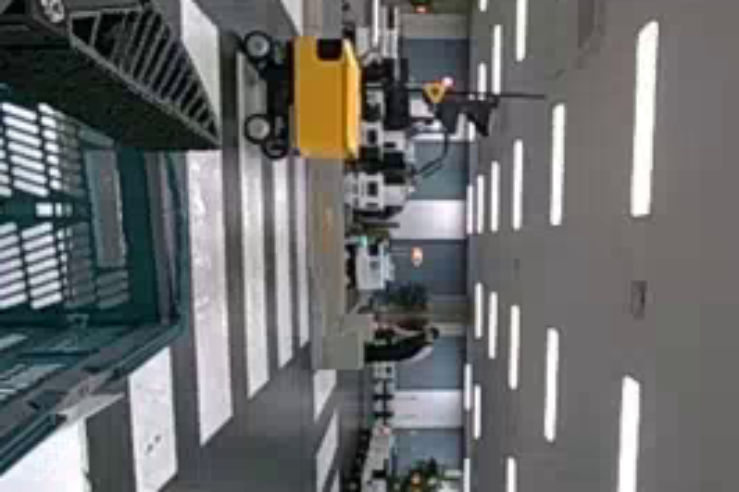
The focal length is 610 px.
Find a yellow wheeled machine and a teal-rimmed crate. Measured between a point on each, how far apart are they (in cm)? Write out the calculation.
Yellow wheeled machine: pixel (306, 123), depth ~ 397.5 cm
Teal-rimmed crate: pixel (65, 226), depth ~ 45.5 cm
Difference across the image ~ 138.9 cm
Depth difference = 397.5 - 45.5 = 352.0 cm
Straight-line distance = sqrt(difference across the image**2 + depth difference**2) = sqrt(138.9**2 + 352.0**2) = 378.4 cm
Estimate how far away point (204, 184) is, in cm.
313.5
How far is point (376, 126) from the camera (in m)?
8.823
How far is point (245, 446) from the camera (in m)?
3.937
